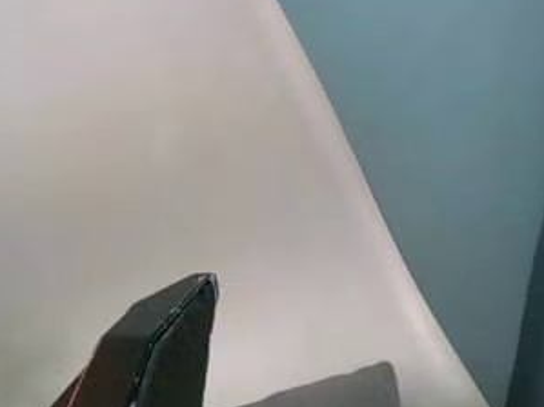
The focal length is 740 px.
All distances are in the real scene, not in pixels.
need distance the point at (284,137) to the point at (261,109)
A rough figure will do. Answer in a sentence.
I get 2 cm.
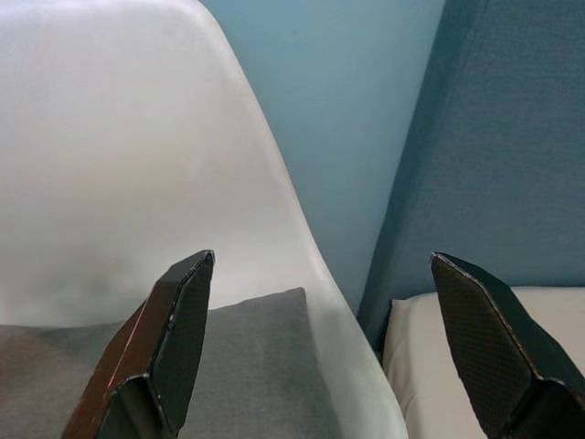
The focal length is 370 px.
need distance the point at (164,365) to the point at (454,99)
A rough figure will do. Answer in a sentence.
I get 38 cm.
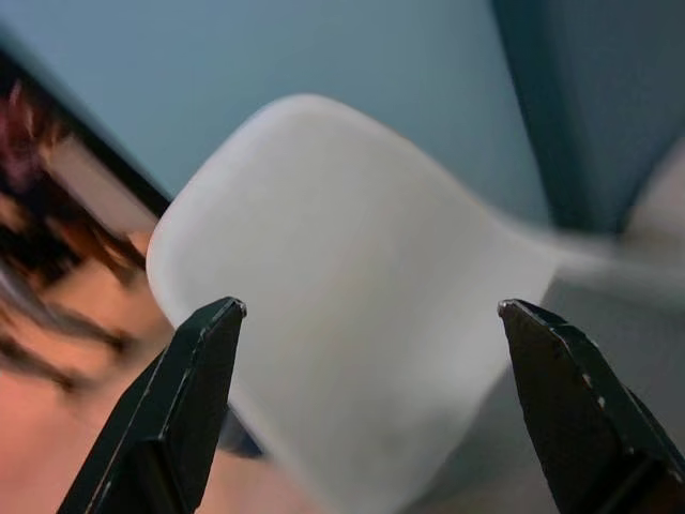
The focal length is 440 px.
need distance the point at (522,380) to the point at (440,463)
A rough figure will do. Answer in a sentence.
I get 36 cm.
